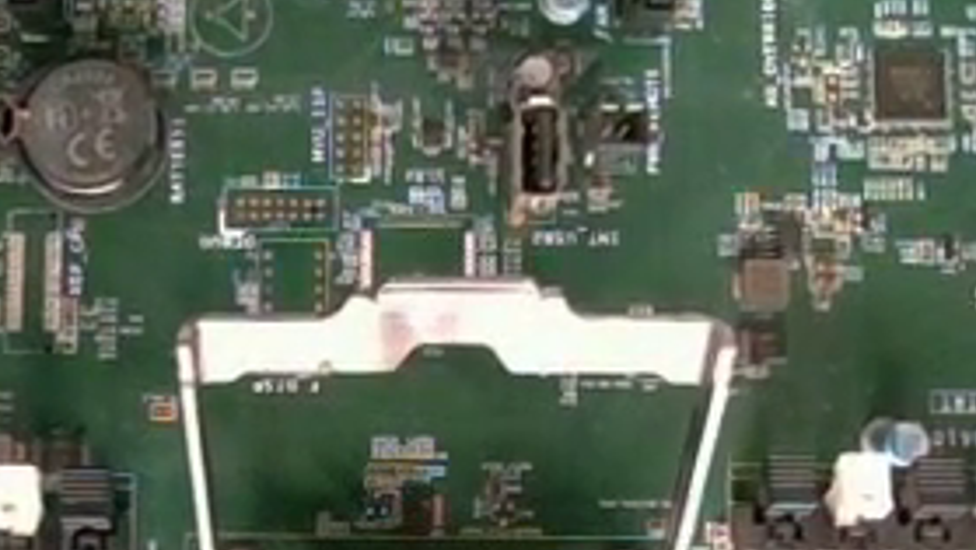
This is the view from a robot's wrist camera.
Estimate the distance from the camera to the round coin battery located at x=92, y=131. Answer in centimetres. 20.2 centimeters
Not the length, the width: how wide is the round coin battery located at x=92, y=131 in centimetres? 2.2 centimeters
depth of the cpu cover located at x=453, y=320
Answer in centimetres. 14.9 centimeters
